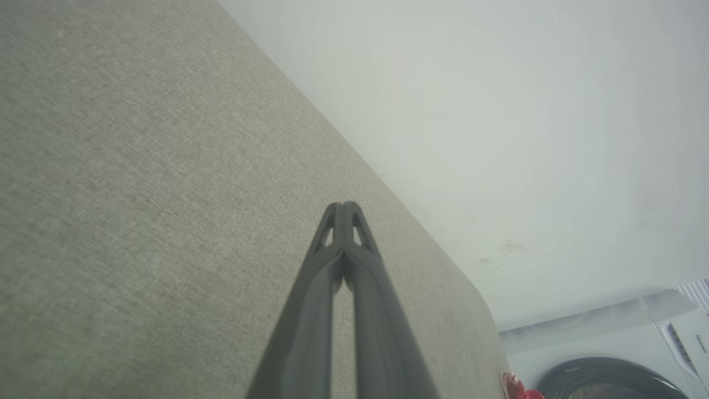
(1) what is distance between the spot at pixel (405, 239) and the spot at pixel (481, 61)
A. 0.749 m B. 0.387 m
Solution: B. 0.387 m
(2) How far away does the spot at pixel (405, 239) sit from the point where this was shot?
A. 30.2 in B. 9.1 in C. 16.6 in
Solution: C. 16.6 in
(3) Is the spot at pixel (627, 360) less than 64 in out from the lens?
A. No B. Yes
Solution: B. Yes
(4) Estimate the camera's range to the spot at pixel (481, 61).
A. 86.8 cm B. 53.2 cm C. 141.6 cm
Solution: B. 53.2 cm
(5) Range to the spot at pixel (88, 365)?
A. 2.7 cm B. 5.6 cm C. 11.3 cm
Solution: C. 11.3 cm
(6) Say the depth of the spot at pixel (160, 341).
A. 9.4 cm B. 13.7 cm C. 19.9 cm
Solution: B. 13.7 cm
